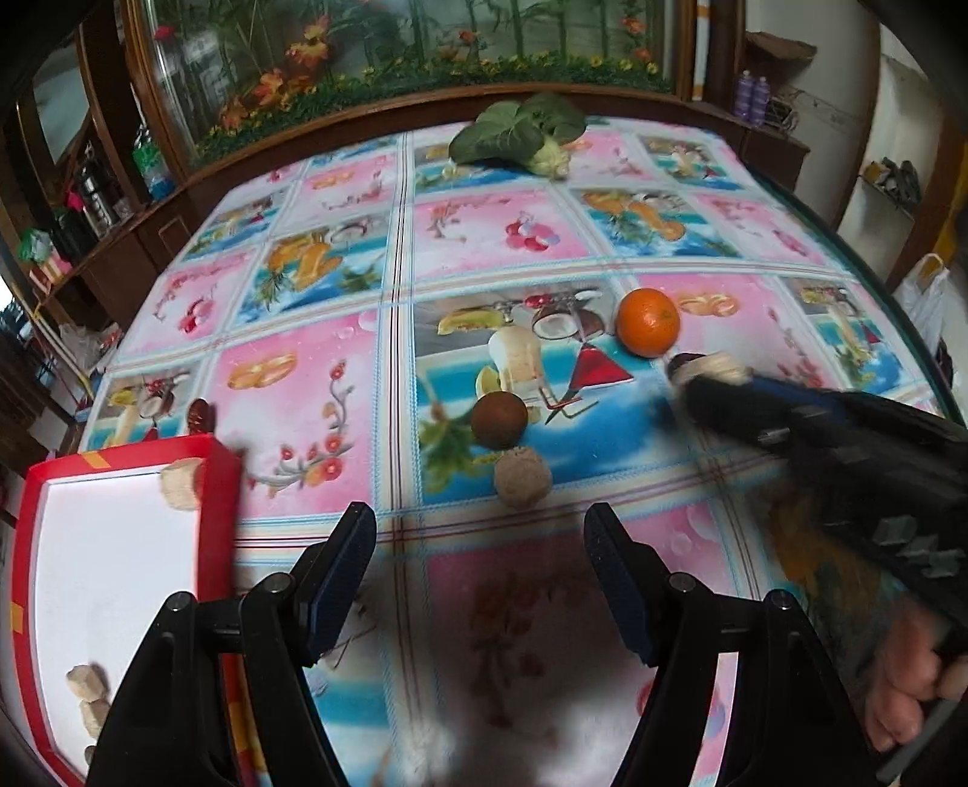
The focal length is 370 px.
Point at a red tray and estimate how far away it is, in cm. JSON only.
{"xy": [219, 485], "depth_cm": 14.3}
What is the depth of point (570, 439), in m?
0.164
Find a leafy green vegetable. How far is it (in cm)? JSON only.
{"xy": [515, 135], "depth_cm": 29.2}
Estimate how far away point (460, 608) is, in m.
0.128
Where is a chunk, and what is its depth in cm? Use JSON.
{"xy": [720, 365], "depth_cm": 11.4}
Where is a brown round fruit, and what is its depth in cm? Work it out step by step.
Location: (500, 420)
Edges: (469, 421), (529, 421)
Span in pixels = 529 - 469 = 60 px
Physical span ≈ 2.4 cm
Depth = focal length * physical span / span in pixels = 370 * 2.4 / 60 = 14.8 cm
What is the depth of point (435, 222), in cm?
28.0
